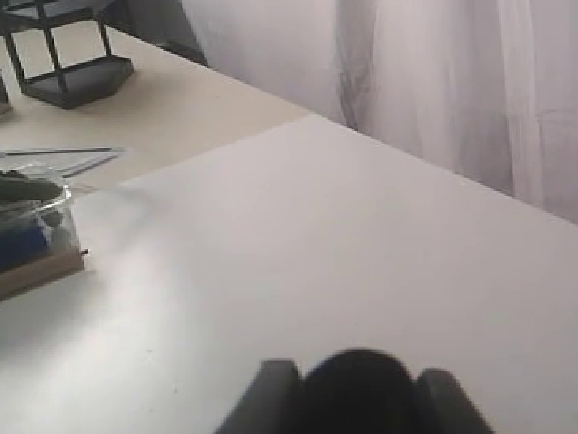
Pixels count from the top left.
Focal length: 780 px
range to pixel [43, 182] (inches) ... 38.4
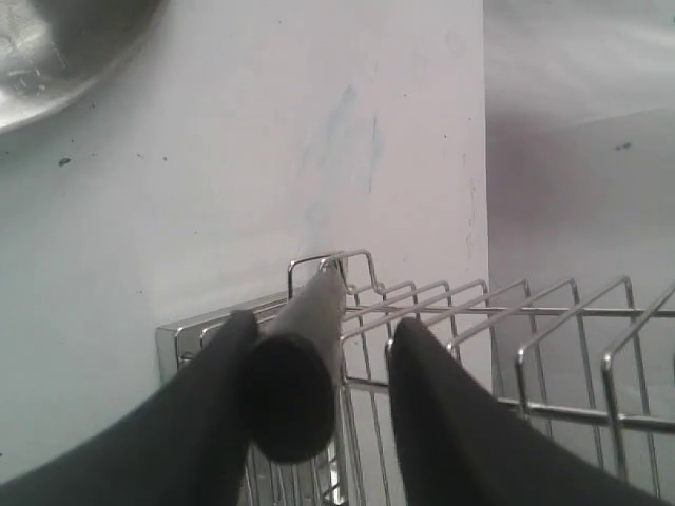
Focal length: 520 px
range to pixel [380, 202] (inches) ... 14.1
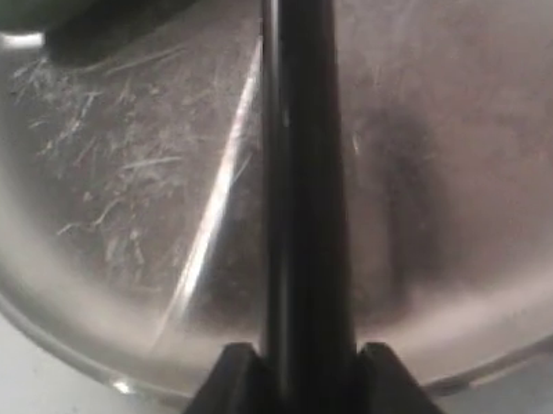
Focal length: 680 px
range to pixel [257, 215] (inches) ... 6.6
